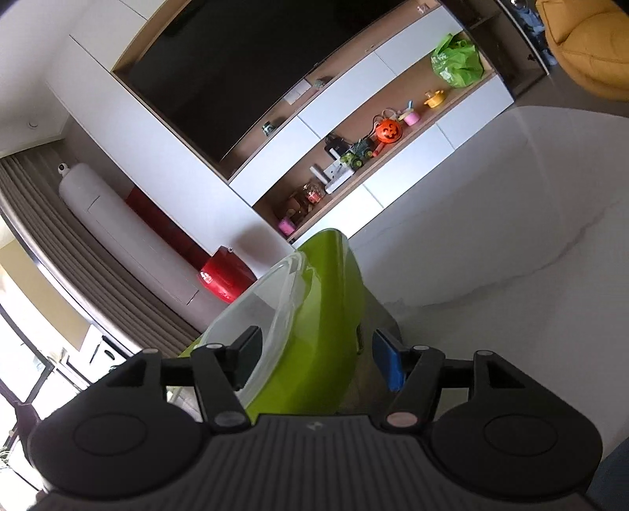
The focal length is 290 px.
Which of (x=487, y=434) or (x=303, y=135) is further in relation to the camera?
(x=303, y=135)

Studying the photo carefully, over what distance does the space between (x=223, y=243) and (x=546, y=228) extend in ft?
5.895

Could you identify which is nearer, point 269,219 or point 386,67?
point 386,67

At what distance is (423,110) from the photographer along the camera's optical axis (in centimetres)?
154.6

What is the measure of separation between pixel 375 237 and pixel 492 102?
4.856 feet

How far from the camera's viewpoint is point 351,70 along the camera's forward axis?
1.306 m

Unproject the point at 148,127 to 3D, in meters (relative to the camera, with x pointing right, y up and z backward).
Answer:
(-1.054, 0.896, -1.451)

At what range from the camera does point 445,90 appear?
4.824 ft

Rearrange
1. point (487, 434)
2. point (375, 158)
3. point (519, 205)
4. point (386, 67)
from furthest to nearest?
1. point (375, 158)
2. point (386, 67)
3. point (519, 205)
4. point (487, 434)

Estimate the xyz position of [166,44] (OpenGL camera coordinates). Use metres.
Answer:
(-0.965, 1.454, -1.275)

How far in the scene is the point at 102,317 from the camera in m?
1.421

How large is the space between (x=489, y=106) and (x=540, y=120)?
1292 millimetres

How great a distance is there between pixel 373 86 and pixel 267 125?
651mm

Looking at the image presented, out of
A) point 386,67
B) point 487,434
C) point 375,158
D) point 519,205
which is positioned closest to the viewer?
point 487,434

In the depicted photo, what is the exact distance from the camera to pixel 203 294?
191.9 centimetres

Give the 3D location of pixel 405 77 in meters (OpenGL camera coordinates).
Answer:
(0.550, 1.208, -1.483)

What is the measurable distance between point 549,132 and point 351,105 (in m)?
1.281

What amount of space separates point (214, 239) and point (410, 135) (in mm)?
1361

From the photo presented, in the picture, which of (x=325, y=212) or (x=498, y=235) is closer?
(x=498, y=235)

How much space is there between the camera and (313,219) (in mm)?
1729

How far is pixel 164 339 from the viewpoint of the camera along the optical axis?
170.1 centimetres

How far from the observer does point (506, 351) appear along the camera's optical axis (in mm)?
218

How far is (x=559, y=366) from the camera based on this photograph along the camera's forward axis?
165mm
